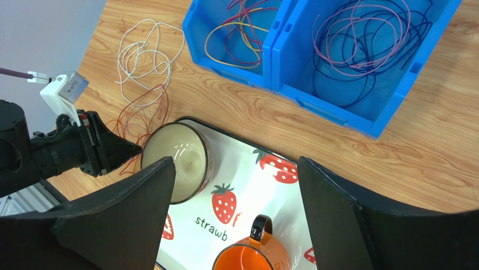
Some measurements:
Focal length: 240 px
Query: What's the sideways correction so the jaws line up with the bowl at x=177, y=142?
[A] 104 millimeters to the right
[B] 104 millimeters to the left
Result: [B] 104 millimeters to the left
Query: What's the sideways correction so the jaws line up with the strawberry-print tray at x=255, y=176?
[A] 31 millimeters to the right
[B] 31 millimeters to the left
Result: [A] 31 millimeters to the right
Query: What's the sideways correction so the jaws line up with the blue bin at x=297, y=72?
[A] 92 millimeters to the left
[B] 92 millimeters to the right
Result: [B] 92 millimeters to the right
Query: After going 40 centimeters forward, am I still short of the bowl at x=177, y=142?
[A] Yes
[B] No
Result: [B] No
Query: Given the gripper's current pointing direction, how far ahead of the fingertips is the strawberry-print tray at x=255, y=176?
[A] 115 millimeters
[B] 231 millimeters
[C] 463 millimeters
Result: [A] 115 millimeters
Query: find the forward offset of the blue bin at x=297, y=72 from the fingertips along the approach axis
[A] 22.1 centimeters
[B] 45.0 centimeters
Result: [A] 22.1 centimeters
